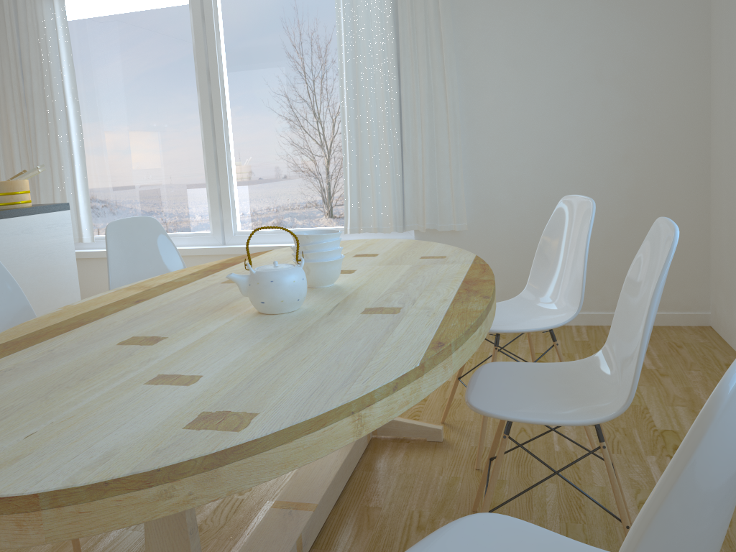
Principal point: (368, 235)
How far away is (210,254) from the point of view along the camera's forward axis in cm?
436

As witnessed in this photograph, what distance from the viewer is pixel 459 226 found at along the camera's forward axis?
12.7 feet

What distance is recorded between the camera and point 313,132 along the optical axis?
421 cm

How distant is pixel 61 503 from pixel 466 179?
11.0 ft

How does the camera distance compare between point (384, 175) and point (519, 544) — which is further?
point (384, 175)

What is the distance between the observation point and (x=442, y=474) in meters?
2.17

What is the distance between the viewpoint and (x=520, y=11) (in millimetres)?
3700

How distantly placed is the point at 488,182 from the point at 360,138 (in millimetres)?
831

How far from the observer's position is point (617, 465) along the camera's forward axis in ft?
7.08

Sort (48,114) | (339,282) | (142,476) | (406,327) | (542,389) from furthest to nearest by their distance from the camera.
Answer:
1. (48,114)
2. (339,282)
3. (542,389)
4. (406,327)
5. (142,476)

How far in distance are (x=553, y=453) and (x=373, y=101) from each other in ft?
7.75

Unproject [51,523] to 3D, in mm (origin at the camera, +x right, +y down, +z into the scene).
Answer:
(-373, 339, 750)

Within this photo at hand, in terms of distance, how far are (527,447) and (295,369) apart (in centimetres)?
150

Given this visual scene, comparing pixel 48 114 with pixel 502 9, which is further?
pixel 48 114

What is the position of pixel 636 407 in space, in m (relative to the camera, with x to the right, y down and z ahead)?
(1.10, 0.71, 2.61)

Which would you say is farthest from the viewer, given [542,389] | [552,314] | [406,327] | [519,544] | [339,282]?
[552,314]

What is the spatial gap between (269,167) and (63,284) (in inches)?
59.9

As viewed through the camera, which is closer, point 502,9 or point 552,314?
point 552,314

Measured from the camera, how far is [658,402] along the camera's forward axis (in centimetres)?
265

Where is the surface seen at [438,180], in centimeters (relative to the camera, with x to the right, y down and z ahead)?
(43, -34, 388)

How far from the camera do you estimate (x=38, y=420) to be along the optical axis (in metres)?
0.96

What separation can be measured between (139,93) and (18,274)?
1.85m

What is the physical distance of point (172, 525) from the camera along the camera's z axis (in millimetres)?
1219
